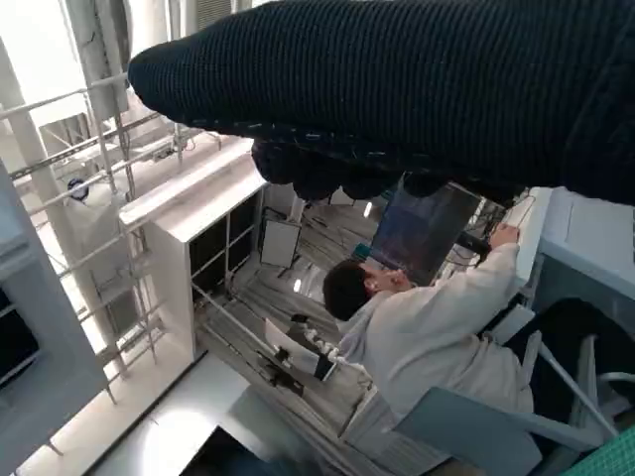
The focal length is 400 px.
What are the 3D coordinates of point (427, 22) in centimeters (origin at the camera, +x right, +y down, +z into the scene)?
(1.7, -3.2, 6.0)

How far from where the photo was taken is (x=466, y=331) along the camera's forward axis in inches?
39.29

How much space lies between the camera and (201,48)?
76 mm

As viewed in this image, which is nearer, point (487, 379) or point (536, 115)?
point (536, 115)

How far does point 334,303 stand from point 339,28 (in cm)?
116.8

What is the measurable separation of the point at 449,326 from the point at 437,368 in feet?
0.385

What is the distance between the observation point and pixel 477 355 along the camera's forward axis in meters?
1.030

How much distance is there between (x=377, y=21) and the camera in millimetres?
63

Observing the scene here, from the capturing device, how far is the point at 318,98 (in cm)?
6.8

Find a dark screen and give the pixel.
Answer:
[422,233]

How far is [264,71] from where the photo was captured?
7.1 centimetres

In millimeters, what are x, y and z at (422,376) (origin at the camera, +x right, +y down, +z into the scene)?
(274, 363, 1032)

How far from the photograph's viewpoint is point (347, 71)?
6.4cm

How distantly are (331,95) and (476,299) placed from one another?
994 millimetres

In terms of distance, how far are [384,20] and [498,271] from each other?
3.233 ft

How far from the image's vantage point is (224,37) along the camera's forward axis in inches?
2.91

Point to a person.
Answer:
[437, 328]

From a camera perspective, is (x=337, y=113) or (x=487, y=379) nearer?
(x=337, y=113)
